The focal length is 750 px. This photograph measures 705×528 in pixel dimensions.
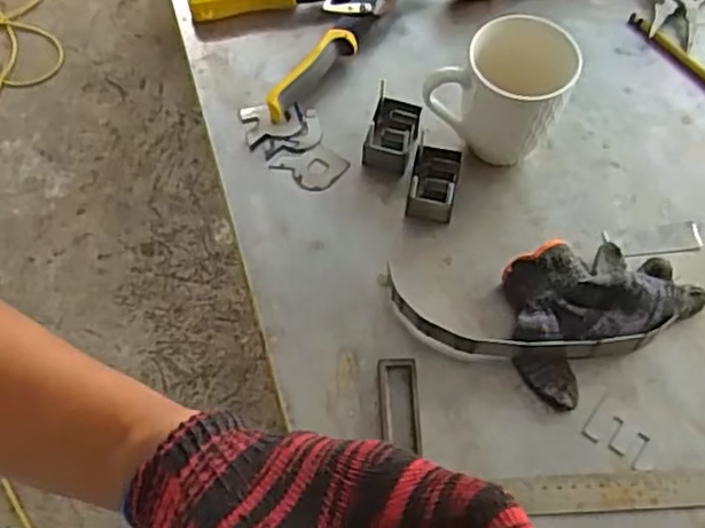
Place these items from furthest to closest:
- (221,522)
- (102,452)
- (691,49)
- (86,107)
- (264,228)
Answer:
(86,107), (691,49), (264,228), (102,452), (221,522)

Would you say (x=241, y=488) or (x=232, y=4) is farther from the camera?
(x=232, y=4)

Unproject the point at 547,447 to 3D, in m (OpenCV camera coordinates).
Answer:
(0.140, 0.131, 0.532)

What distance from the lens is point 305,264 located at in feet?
1.957

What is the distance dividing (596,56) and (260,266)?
0.373 meters

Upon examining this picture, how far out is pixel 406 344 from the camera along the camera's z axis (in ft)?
1.858

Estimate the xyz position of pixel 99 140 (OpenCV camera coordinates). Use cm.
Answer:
(-52.3, -25.6, 157.5)

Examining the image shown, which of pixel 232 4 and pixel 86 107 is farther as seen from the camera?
pixel 86 107

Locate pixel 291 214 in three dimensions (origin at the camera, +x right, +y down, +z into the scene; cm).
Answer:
(-4.9, -4.0, 61.5)

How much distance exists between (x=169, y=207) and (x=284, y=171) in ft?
2.966

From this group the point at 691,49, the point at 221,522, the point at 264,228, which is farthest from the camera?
the point at 691,49

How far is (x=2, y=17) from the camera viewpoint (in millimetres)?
1732

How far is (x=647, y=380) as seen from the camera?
552mm

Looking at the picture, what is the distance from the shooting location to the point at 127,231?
1.474 metres

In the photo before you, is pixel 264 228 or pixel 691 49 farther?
pixel 691 49

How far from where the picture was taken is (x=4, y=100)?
1618mm

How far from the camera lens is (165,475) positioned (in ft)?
0.893

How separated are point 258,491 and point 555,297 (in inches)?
14.05

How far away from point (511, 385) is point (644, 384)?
9.9 cm

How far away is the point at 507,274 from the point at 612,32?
0.980ft

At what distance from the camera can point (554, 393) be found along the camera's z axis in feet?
1.780

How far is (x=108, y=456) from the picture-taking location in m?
0.289

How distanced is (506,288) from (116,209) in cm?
110.8
